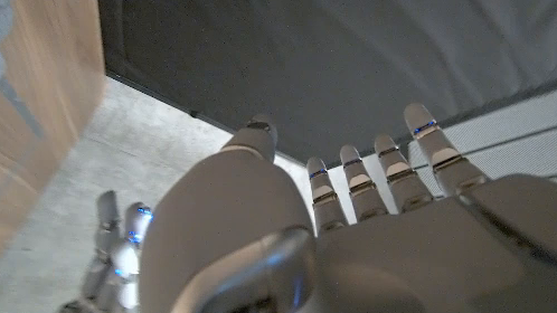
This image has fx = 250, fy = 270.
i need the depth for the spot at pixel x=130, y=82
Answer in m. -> 0.820 m
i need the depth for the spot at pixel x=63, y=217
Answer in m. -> 0.752 m
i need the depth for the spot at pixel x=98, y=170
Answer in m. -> 0.817 m
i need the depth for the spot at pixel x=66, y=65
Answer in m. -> 0.578 m
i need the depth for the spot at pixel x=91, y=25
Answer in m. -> 0.603 m
